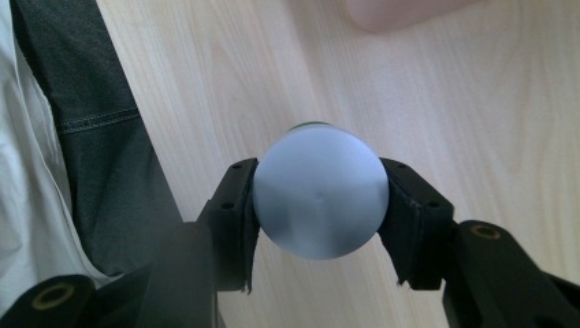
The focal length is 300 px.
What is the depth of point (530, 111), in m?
0.19
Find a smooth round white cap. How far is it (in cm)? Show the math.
Location: (320, 181)
Edges: (273, 146), (367, 239)
Size in pixels = √((367 - 273)² + (239 - 146)²) = 132 px
Physical size ≈ 3.5 cm
Depth = focal length · physical size / size in pixels = 300 · 3.5 / 132 = 8.0 cm
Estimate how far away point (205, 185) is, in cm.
22.5
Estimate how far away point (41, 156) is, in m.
0.26
